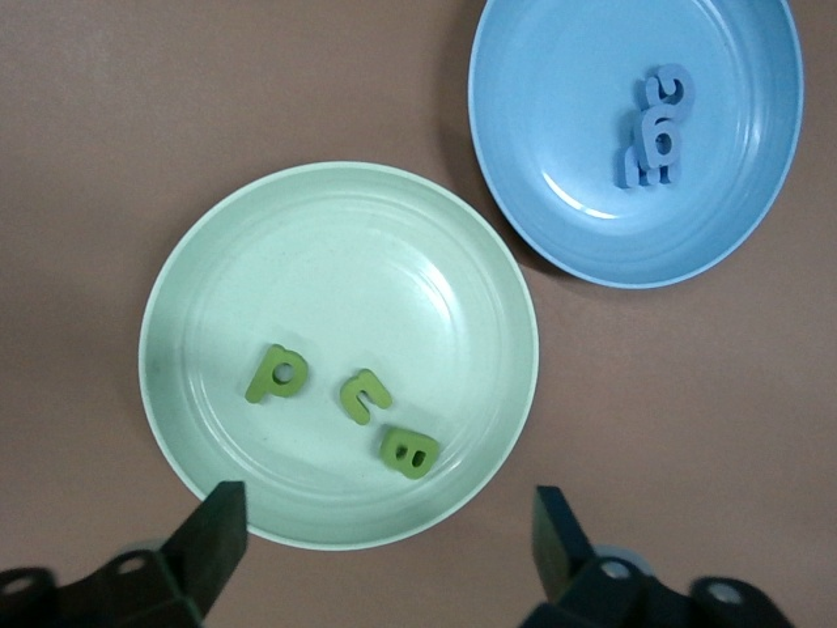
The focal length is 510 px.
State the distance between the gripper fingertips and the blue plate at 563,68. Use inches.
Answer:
~9.5 in
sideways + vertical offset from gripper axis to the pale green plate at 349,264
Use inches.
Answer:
left by 1.1 in, then up by 3.2 in
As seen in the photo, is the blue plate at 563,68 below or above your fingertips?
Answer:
above
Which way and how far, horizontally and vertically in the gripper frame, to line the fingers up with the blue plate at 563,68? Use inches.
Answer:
right by 3.4 in, then up by 7.4 in
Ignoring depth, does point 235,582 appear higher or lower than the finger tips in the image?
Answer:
lower
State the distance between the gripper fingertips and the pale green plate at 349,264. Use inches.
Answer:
~5.4 in
